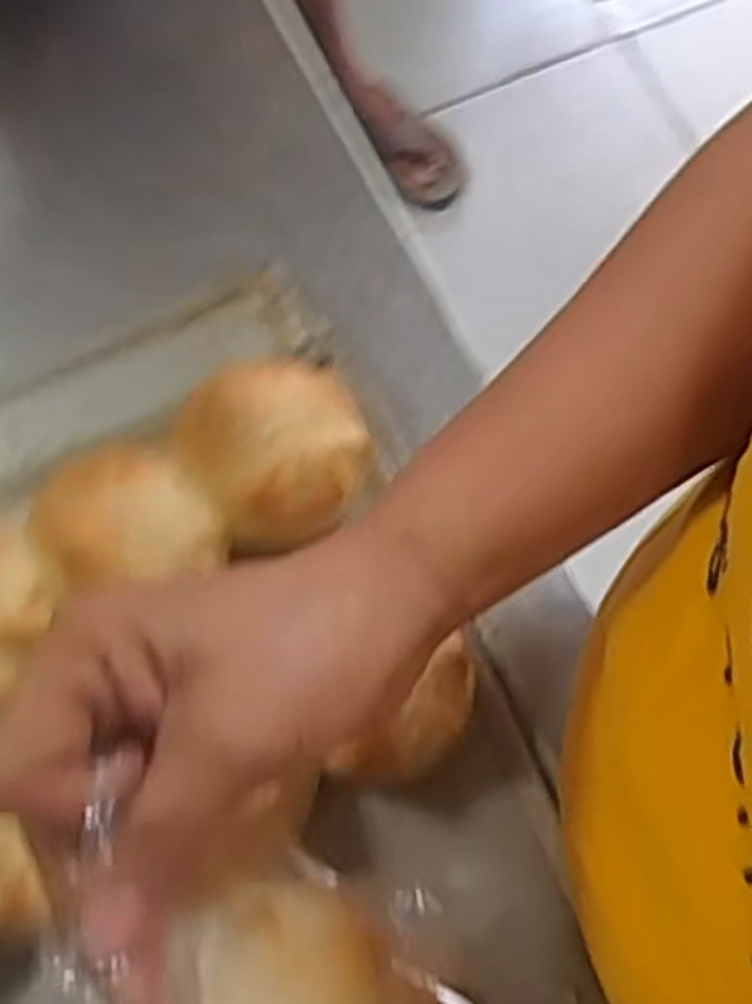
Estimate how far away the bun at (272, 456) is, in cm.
45.8
